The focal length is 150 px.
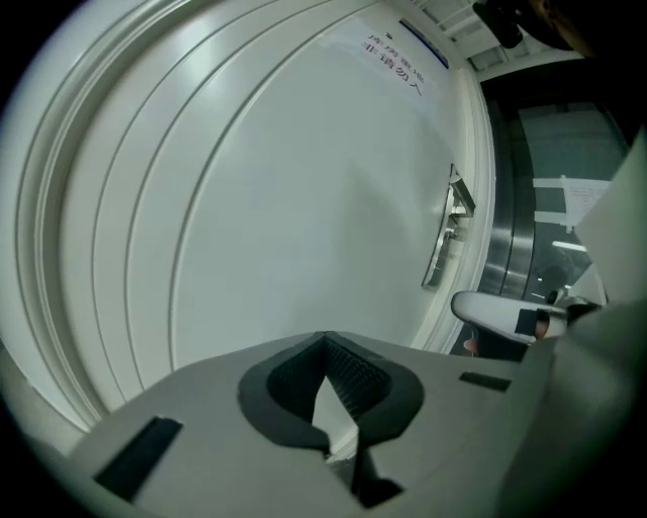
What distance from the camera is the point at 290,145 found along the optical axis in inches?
6.55

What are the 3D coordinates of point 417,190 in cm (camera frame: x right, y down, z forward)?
(18.6, -13.2, 25.7)

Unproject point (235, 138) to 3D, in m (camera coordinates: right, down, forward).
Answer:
(-0.105, -0.144, 0.141)

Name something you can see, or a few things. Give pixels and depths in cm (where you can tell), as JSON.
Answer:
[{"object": "steel post", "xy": [505, 233]}, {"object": "handle", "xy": [452, 225], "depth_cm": 30.7}]

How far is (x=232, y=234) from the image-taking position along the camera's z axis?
0.532 ft

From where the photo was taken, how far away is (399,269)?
27.2 centimetres

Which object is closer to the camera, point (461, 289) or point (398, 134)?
point (398, 134)

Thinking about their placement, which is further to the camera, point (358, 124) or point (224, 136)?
point (358, 124)

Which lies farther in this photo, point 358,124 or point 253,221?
point 358,124

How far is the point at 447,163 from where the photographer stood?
28.9 centimetres

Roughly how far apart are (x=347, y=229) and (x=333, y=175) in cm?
7.8

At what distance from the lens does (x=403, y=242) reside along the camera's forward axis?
0.26 metres

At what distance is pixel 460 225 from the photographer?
324mm

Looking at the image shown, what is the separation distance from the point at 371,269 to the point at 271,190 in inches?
7.48

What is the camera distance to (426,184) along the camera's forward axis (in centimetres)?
26.6

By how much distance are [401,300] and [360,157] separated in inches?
11.02

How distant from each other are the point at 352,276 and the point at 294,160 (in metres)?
0.18

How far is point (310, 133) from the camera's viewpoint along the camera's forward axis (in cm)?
17.1
